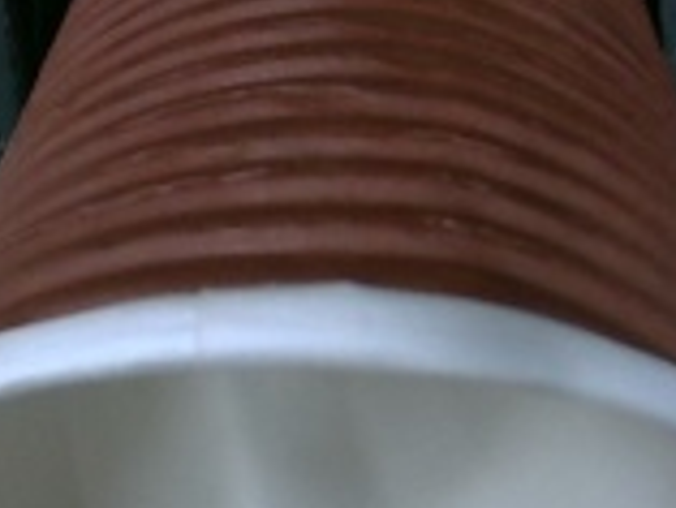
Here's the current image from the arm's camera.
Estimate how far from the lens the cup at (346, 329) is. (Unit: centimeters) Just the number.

4.6

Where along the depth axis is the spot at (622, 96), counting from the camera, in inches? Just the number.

2.8

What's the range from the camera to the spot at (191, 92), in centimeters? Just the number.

6.3

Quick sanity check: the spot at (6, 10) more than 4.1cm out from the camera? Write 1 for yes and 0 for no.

1

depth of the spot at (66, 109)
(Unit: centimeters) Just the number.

6.9

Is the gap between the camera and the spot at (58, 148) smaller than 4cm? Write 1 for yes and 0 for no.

0

